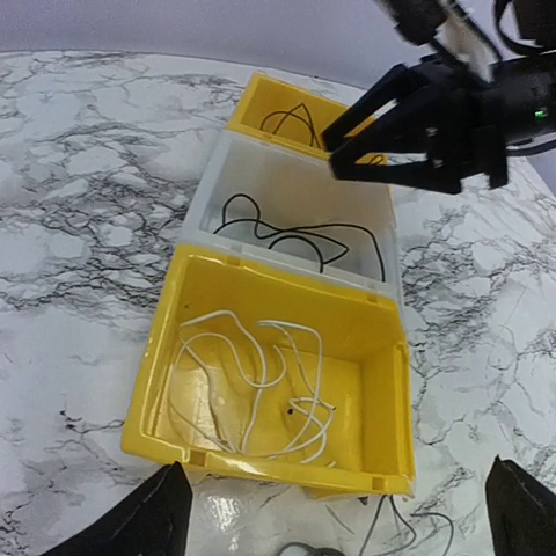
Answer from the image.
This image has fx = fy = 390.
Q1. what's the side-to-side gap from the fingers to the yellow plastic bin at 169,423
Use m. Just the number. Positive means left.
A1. 0.105

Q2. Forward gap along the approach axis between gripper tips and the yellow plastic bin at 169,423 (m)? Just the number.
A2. 0.101

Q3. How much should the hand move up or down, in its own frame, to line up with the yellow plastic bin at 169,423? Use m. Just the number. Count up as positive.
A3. -0.083

